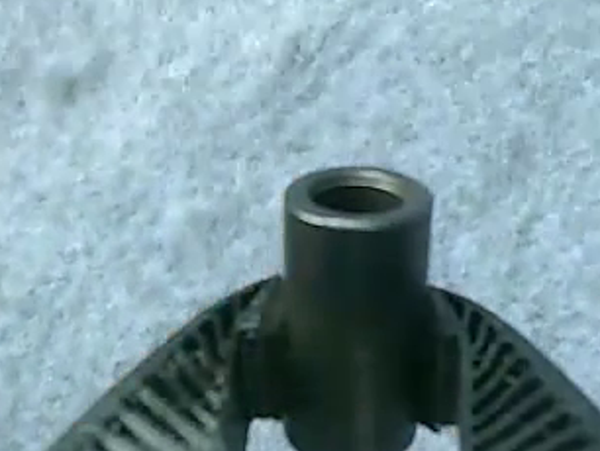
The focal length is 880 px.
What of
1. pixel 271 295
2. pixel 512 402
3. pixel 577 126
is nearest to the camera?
pixel 512 402

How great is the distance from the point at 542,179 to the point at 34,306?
4.46 inches

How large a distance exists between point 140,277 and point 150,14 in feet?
0.191

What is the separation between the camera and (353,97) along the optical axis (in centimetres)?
17.9

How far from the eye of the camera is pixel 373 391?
0.376 feet

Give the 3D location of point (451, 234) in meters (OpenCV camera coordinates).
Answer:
(0.029, 0.002, 0.169)

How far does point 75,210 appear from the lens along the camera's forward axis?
0.202m

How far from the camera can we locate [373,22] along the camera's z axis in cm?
17.9

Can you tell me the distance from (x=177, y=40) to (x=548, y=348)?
10.3 cm

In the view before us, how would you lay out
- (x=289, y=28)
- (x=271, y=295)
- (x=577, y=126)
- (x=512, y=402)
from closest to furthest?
(x=512, y=402) → (x=271, y=295) → (x=577, y=126) → (x=289, y=28)

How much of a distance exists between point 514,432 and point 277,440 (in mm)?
89

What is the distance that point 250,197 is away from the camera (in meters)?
0.186

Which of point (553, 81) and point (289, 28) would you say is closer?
point (553, 81)

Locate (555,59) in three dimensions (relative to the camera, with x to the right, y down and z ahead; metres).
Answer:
(0.049, -0.032, 0.164)

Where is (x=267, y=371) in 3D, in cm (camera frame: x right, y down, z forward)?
(-0.4, 1.8, 11.6)

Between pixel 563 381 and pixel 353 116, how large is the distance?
88 mm

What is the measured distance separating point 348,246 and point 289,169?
79 mm

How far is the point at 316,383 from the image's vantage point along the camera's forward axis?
115 mm

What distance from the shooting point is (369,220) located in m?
0.106

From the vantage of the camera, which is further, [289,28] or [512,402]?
[289,28]

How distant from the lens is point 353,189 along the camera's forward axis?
118 mm

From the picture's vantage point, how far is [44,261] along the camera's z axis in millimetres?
204

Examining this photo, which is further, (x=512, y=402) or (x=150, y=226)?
(x=150, y=226)
